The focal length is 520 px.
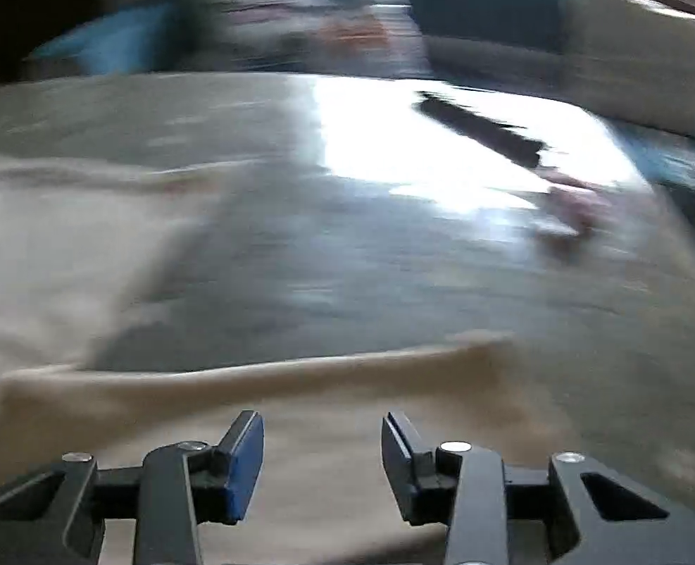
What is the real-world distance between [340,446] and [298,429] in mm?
18

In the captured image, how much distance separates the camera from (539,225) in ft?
1.116

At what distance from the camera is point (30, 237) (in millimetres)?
299

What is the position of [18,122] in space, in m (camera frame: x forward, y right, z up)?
(0.456, -0.344, 0.173)

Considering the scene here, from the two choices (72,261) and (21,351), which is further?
(72,261)

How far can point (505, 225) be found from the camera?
336mm

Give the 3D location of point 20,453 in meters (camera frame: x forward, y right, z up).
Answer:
(0.172, -0.130, -0.068)

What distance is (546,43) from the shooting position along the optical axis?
1.637 m

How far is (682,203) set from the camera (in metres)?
1.230

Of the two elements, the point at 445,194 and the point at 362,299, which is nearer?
the point at 362,299

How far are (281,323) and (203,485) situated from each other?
168 millimetres

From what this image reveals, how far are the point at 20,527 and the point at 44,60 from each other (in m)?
1.477

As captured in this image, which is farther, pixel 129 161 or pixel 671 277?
pixel 129 161

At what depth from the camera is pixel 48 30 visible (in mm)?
1957

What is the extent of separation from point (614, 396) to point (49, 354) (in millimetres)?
274

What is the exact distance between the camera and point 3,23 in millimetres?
1963

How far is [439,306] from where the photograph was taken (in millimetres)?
271

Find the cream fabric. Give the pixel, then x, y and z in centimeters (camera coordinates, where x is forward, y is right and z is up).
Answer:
(322, 380), at (21.6, -1.0, -4.1)
